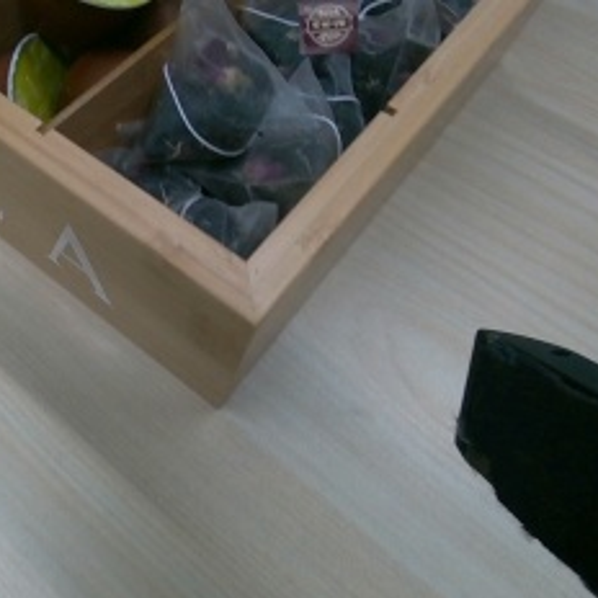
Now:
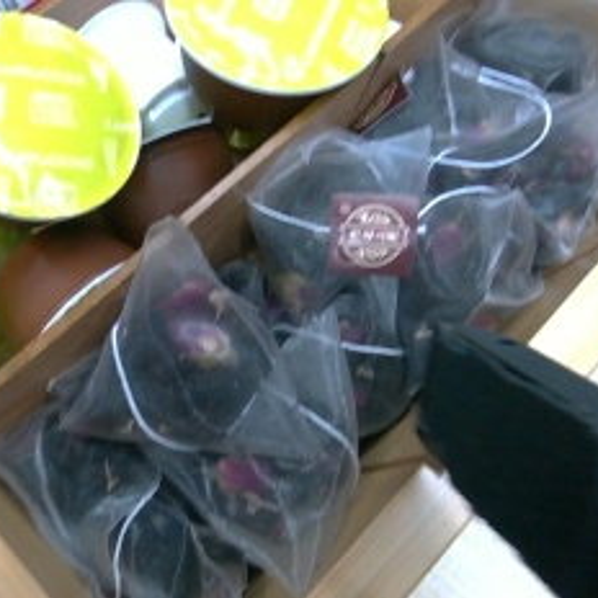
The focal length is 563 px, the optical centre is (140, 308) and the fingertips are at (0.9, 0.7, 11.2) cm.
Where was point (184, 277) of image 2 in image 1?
[209, 31]
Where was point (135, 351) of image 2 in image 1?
[181, 83]
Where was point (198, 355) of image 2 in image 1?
[226, 81]
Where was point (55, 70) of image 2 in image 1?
out of view
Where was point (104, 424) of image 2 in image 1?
[159, 154]
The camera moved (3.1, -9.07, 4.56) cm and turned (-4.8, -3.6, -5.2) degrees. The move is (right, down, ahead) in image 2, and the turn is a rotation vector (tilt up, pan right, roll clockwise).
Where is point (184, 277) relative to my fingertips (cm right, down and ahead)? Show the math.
In image 1: (209, 31)
Lens distortion: small
Without the rotation = (209, 31) rotated by (4.8, 3.6, 5.2) degrees = (278, -24)
Disparity in y = -24 - 277 = -301 px
Pixels from centre = -24 - 308 = -332 px
Depth = (focal length × move down - pixels from centre × move ahead) / disparity = (563 × (-9.07) - (-332) × 4.56) / (-301) = (-5106.41 - (-1513.92)) / (-301) = -3592.49 / (-301) = 11.9 cm
Right of the camera = (x - centre x) × depth / focal length = (184 - 140) × 11.9 / 563 = 0.9 cm
Down from the camera = (y - centre y) × depth / focal length = (277 - 308) × 11.9 / 563 = -0.7 cm
From the fingertips = (right, down, depth) - fingertips = (0.9, -0.7, 11.9) - (0.9, 0.7, 11.2) = (0.0, -1.4, 0.7) cm
Would the fingertips close on that exact spot? maybe
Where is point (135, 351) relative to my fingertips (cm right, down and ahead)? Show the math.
In image 1: (181, 83)
Lens distortion: small
Without the rotation = (181, 83) rotated by (4.8, 3.6, 5.2) degrees = (242, 31)
Disparity in y = 31 - 351 = -320 px
Pixels from centre = 31 - 308 = -277 px
Depth = (focal length × move down - pixels from centre × move ahead) / disparity = (563 × (-9.07) - (-277) × 4.56) / (-320) = (-5106.41 - (-1263.12)) / (-320) = -3843.29 / (-320) = 12.0 cm
Right of the camera = (x - centre x) × depth / focal length = (135 - 140) × 12.0 / 563 = -0.1 cm
Down from the camera = (y - centre y) × depth / focal length = (351 - 308) × 12.0 / 563 = 0.9 cm
From the fingertips = (right, down, depth) - fingertips = (-0.1, 0.9, 12.0) - (0.9, 0.7, 11.2) = (-1.0, 0.2, 0.8) cm
Would the fingertips close on that exact spot? maybe
